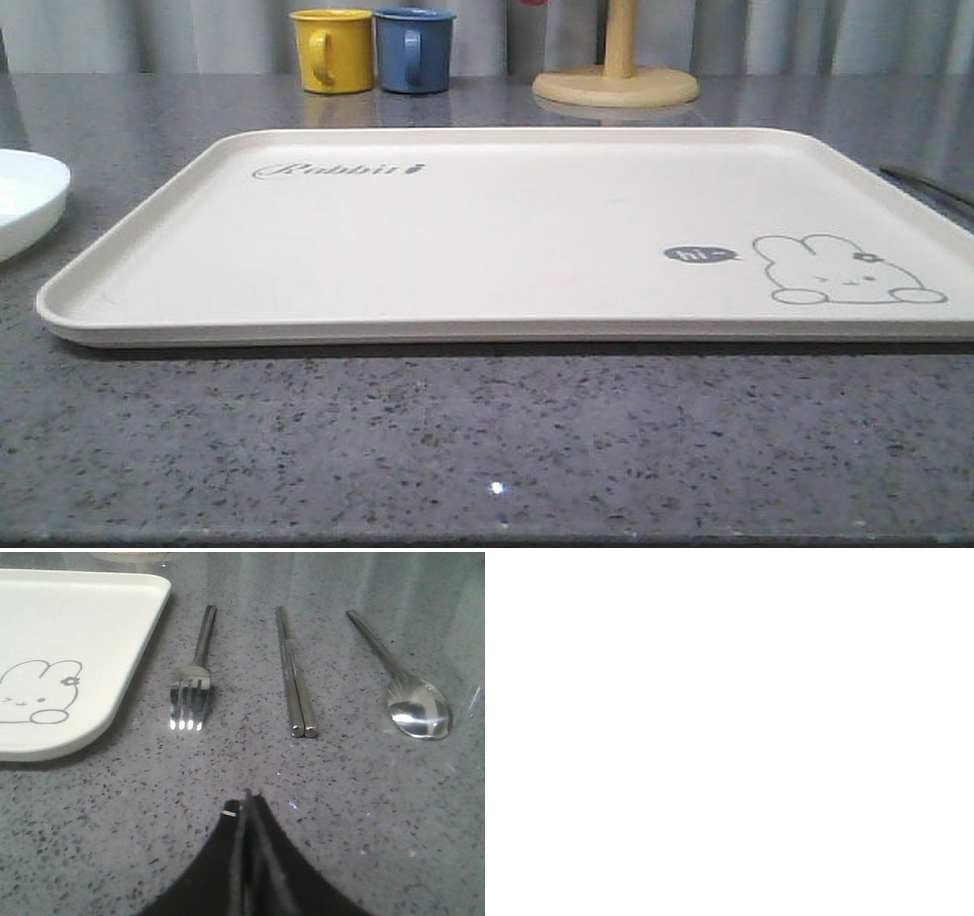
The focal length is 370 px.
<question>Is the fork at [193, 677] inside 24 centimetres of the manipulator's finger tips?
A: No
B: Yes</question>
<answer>B</answer>
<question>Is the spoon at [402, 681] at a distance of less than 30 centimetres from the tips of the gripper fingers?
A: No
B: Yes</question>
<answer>B</answer>
